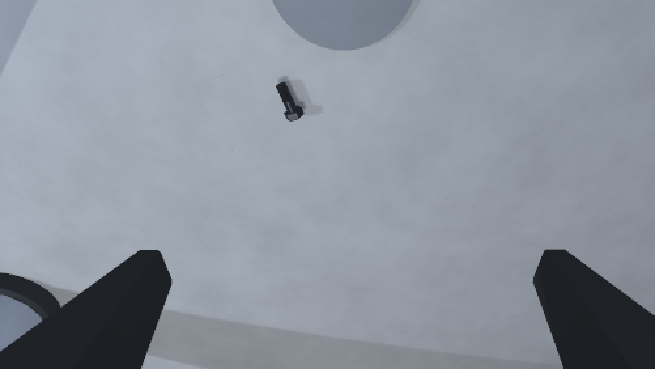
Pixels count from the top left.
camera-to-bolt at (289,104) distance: 11.3in.
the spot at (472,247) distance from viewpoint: 14.9in.
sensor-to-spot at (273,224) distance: 14.6in.
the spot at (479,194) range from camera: 13.3in.
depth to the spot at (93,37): 10.9in.
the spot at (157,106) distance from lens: 12.0in.
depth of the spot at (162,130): 12.5in.
